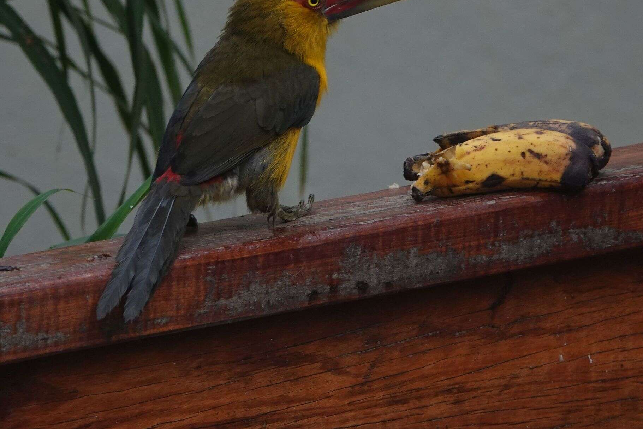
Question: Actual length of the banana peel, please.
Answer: 121 millimeters.

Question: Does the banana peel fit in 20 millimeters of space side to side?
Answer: Nope.

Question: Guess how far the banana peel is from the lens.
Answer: 806 millimeters.

